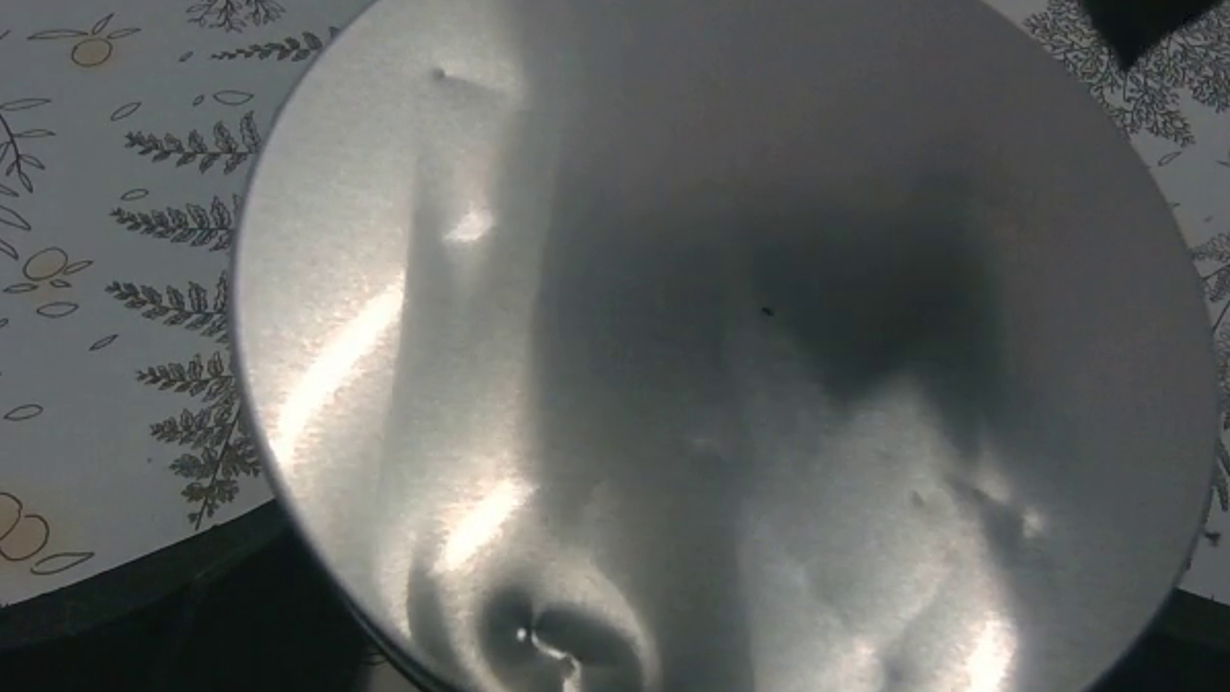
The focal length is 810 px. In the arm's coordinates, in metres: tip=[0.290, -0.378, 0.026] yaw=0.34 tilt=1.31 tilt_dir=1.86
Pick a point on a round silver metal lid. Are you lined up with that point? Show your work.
Round silver metal lid: pixel (721, 323)
Where the gripper would land, going straight down: (631, 478)
Error right in the image: about -0.006 m, ignoring height (the point only appears right of the landing spot because of the viewpoint)
Error up in the image: about -0.015 m, ignoring height (the point only appears above the landing spot because of the viewpoint)
Image right, in the arm's axes = (cos(yaw), sin(yaw)) = (cos(0.34), sin(0.34)) = (0.943, 0.333)
Image up, in the arm's axes = (-sin(yaw), cos(yaw)) = (-0.333, 0.943)
Move = error right * image right + error up * image up = -0.006 * (0.943, 0.333) + (-0.015) * (-0.333, 0.943) = (-0.001, -0.016) m
Target = tip + move = (0.290, -0.378) + (-0.001, -0.016) = (0.289, -0.394) m
Length of the move = sqrt((-0.001)^2 + (-0.016)^2) = 0.016 m
Lined up (within 0.02 m)? 0.016 < 0.02, so yes
